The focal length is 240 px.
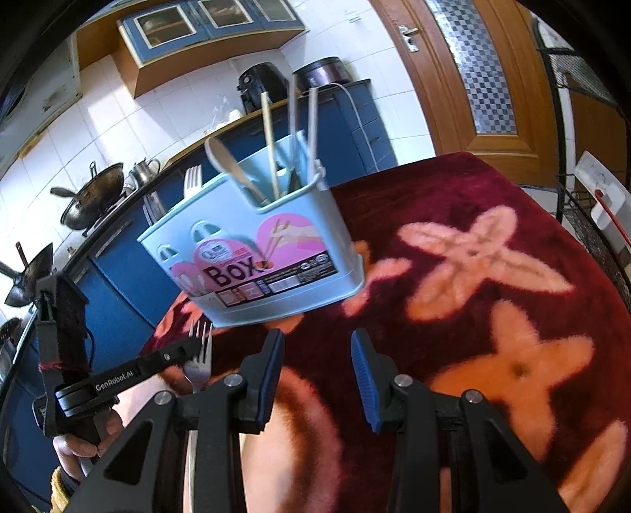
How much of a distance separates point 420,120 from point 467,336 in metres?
1.49

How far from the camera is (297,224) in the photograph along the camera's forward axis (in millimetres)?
176

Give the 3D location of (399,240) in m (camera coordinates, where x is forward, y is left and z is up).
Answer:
(0.241, -0.087, 0.035)

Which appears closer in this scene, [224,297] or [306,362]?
[306,362]

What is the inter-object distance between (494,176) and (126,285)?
0.87m

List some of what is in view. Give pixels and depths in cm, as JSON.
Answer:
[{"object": "utensil box", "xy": [256, 261], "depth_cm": 19.6}, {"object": "fork", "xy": [200, 355], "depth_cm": 20.3}, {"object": "table cover", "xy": [473, 316], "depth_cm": 13.8}]

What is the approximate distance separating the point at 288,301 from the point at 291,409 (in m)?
0.10

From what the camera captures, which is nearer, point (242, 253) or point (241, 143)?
point (242, 253)

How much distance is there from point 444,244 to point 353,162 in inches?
42.80

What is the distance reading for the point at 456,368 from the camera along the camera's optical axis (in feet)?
0.38

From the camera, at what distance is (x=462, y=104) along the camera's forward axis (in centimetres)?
88.2

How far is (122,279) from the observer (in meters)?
0.54

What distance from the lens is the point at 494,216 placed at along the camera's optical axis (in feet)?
0.65

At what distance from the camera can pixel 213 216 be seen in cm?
17.1

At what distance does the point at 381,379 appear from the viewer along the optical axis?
0.08 meters

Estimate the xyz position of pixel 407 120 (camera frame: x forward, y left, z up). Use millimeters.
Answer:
(1190, -558, 937)

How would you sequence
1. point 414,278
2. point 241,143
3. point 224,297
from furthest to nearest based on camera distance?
point 241,143 → point 224,297 → point 414,278

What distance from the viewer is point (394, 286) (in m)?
0.20
